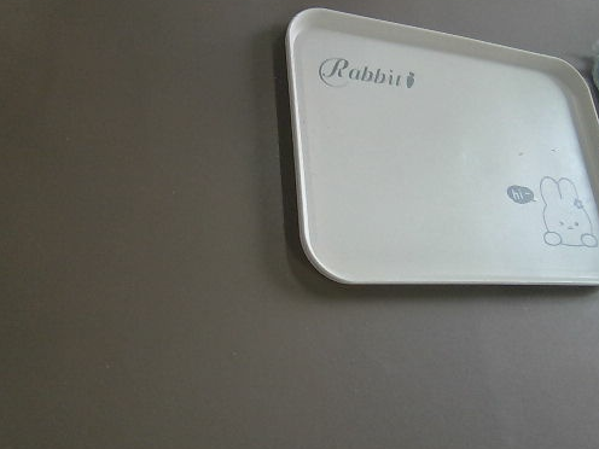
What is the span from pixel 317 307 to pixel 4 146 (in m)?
0.209

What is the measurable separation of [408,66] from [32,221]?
1.017 ft

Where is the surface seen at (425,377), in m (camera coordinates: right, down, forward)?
(0.084, 0.102, 0.374)

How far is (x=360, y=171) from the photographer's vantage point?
1.345 ft

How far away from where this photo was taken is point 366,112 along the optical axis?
43.1 centimetres

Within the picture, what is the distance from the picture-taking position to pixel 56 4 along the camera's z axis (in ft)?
1.202

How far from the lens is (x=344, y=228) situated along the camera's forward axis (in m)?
0.389

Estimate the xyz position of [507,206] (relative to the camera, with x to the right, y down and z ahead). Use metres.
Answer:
(0.168, -0.014, 0.452)

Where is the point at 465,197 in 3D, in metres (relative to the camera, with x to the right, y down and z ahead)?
(0.130, -0.021, 0.439)

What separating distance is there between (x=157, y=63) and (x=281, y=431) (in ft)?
0.820

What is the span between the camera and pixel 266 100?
401mm

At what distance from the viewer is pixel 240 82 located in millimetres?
399

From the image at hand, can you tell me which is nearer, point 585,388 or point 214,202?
point 214,202

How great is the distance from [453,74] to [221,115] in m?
0.216

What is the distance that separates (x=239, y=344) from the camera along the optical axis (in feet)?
1.101

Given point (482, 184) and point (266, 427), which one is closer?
point (266, 427)

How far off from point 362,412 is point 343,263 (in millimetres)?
95

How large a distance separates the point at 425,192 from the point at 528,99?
0.164 meters

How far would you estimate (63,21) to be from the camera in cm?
36.4

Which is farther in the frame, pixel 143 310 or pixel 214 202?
pixel 214 202

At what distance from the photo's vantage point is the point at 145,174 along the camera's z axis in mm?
350

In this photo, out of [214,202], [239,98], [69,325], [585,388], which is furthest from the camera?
[585,388]

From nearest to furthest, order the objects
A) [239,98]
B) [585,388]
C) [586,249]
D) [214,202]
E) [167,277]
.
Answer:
1. [167,277]
2. [214,202]
3. [239,98]
4. [585,388]
5. [586,249]
